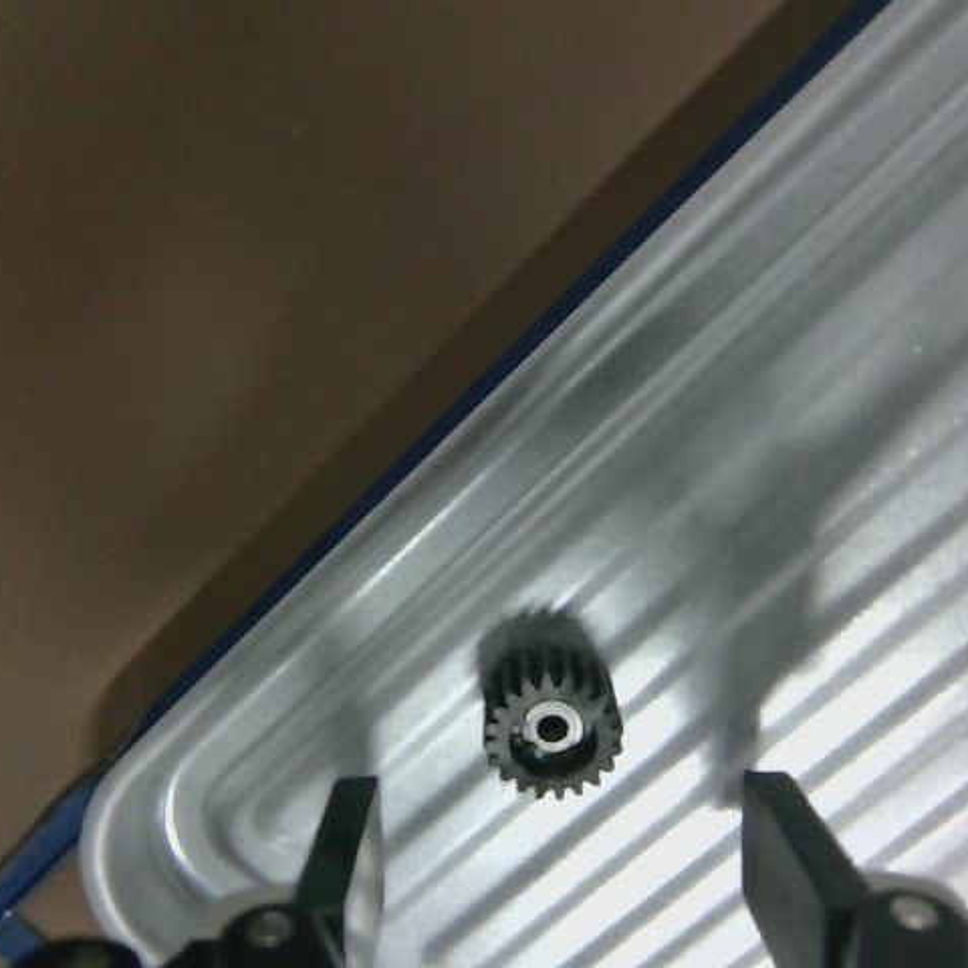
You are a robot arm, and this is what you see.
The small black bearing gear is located 2.2 cm from the end effector's fingertips.
